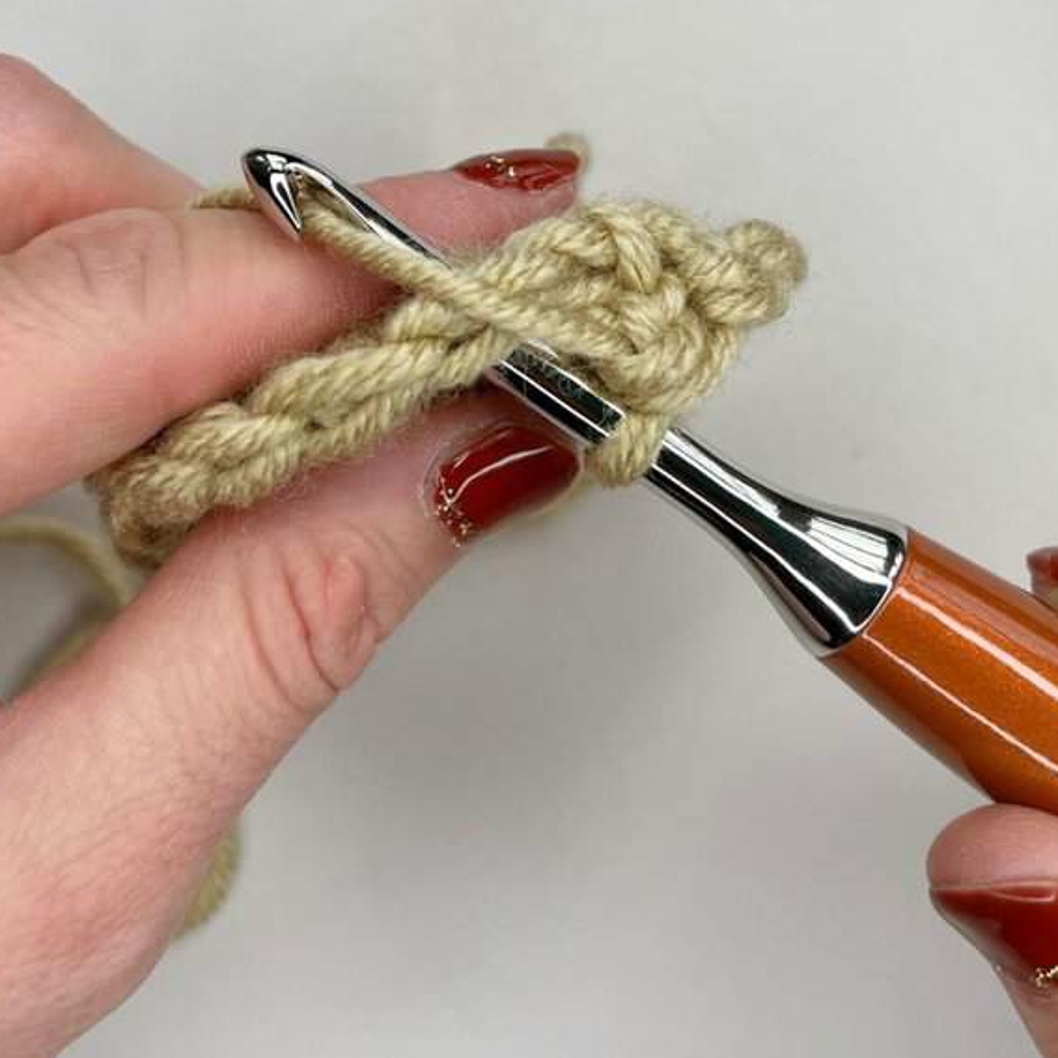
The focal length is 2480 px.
width of the metal hook shaft?
=> 0.5 cm
Range to the metal hook shaft?
[A] 42.2 cm
[B] 22.6 cm
=> B
How long is the metal hook shaft from one end to the other?
[A] 7.0 cm
[B] 13.3 cm
=> A
